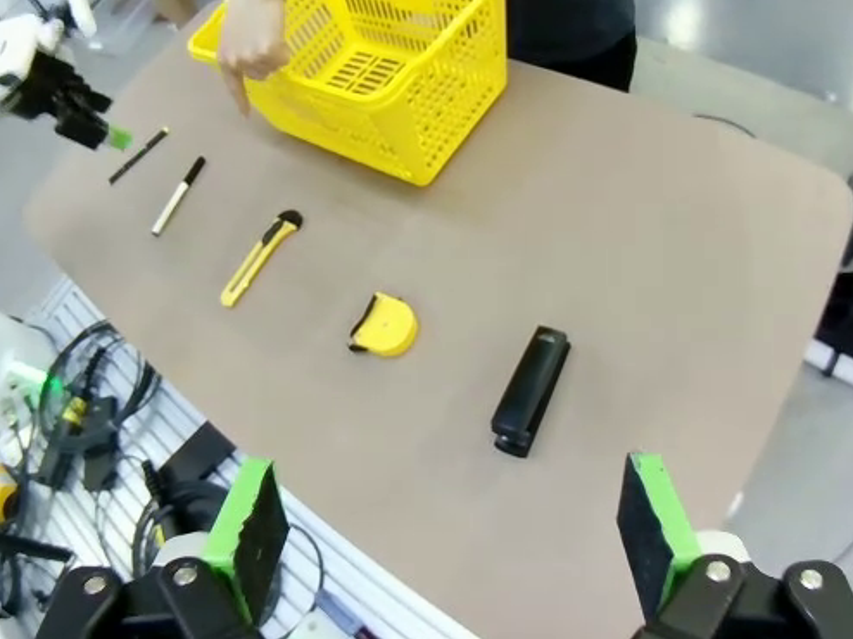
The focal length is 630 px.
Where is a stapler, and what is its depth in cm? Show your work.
Position in the image: (532, 391)
Opposite edges: (504, 450), (553, 329)
Size in the image = √((553 − 504)² + (450 − 329)²) = 131 px
Actual size ≈ 11.9 cm
Distance = focal length × actual size ÷ size in the image = 630 × 11.9 ÷ 131 = 57.2 cm
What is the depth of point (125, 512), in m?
0.782
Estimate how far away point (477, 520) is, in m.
0.532
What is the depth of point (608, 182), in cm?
67.2
